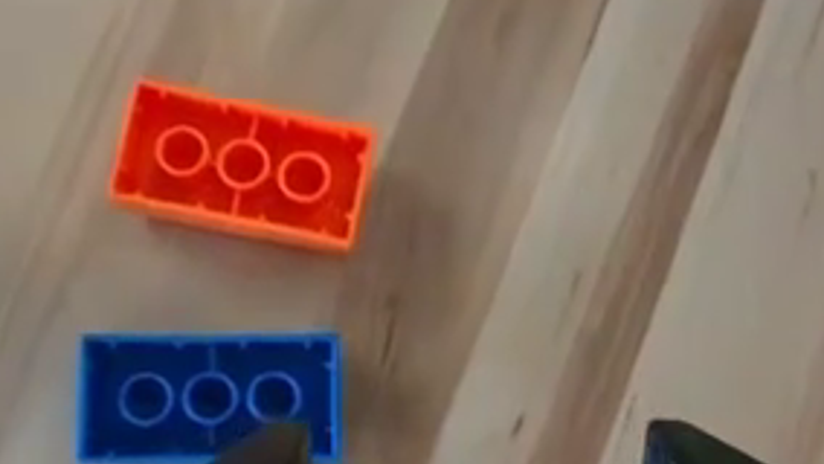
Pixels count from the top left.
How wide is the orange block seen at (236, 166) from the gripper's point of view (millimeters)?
35 millimeters.
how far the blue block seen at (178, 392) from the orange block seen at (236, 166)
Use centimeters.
6.1 centimeters.
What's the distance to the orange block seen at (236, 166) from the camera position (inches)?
9.8 inches.
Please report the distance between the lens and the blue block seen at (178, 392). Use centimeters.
23.6 centimeters.
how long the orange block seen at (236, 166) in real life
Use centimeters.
6.4 centimeters.
